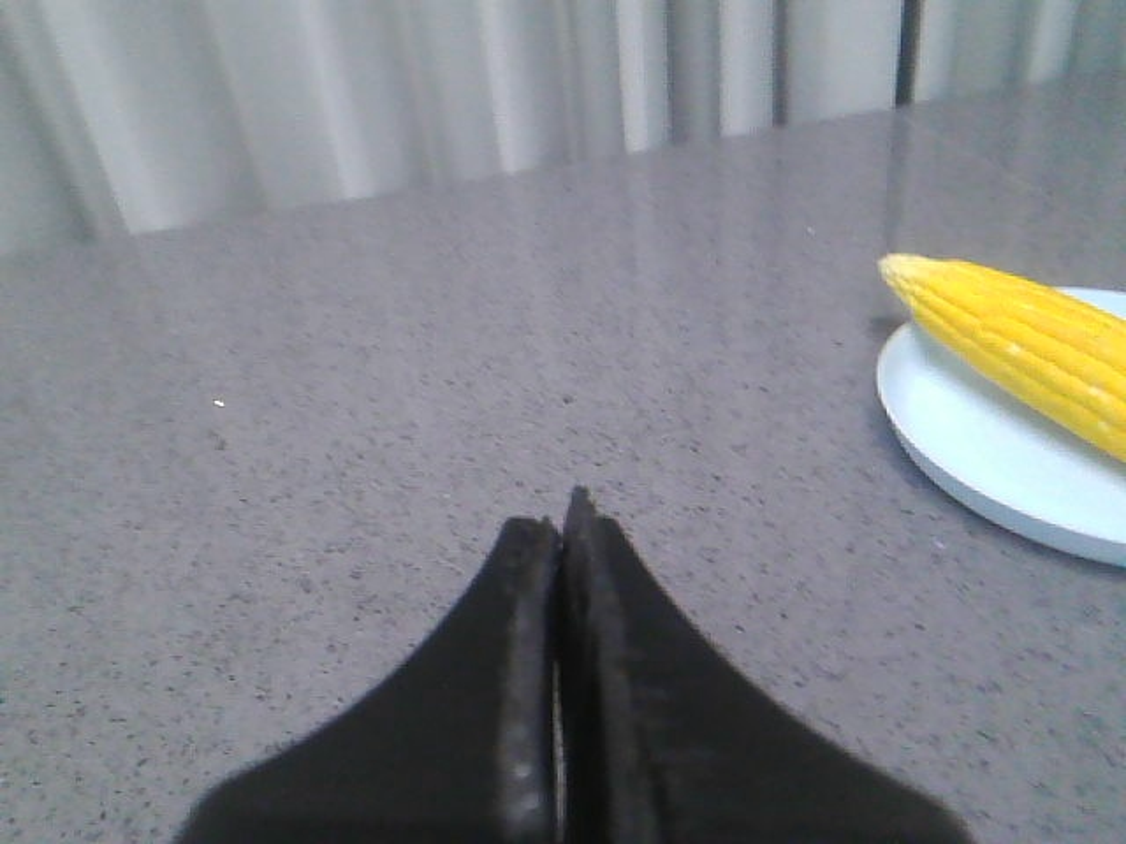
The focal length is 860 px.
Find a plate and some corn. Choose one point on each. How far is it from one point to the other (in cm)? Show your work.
Plate: pixel (1007, 461), depth ≈ 36.2 cm
Corn: pixel (1052, 350), depth ≈ 35.7 cm
Offset in the image plane ≈ 4.9 cm
Depth offset = 36.2 − 35.7 = 0.5 cm
Straight-line distance = √(offset in the image plane² + depth offset²) = √(4.9² + 0.5²) = 4.9 cm
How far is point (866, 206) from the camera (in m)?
0.593
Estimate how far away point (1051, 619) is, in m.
0.298
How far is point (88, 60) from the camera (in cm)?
61.8
